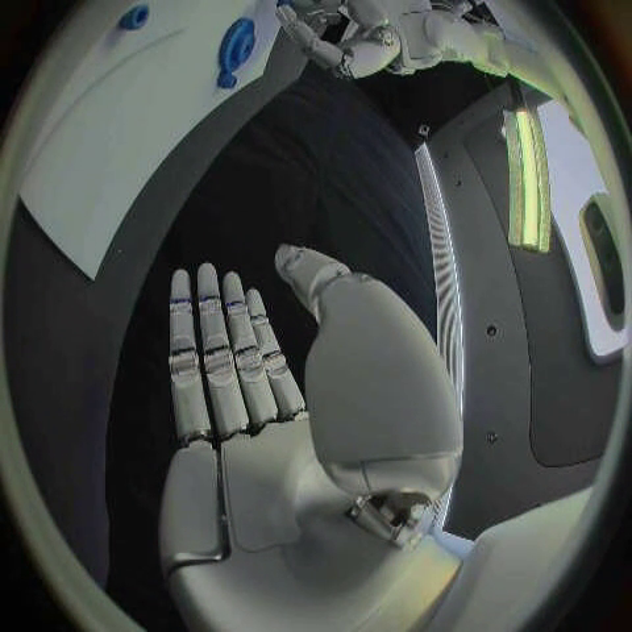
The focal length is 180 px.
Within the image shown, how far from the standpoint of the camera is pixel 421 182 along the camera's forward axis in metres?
1.760

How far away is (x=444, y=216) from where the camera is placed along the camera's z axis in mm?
1491

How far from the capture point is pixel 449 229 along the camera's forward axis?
1441mm
